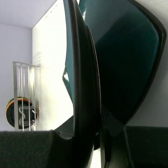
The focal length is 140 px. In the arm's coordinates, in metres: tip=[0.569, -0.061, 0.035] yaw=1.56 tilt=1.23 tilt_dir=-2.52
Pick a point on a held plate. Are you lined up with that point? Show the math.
Held plate: at (85, 70)
Where the gripper would land if lowered straight down: (111, 104)
Error right in the picture: about 0.048 m, after correcting for the viewing angle (in raw pixels, the point is left of the landing spot)
Error up in the picture: about 0.033 m
Picture right, in the arm's axes = (cos(yaw), sin(yaw)) = (cos(1.56), sin(1.56)) = (0.011, 1.000)
Picture up, in the arm's axes = (-sin(yaw), cos(yaw)) = (-1.000, 0.011)
Move = error right * picture right + error up * picture up = 0.048 * (0.011, 1.000) + 0.033 * (-1.000, 0.011) = (-0.032, 0.048) m
Target = tip + move = (0.569, -0.061) + (-0.032, 0.048) = (0.537, -0.013) m
Length of the move = sqrt((-0.032)^2 + 0.048^2) = 0.058 m
Lined up (within 0.02 m)? 0.058 >= 0.02, so no
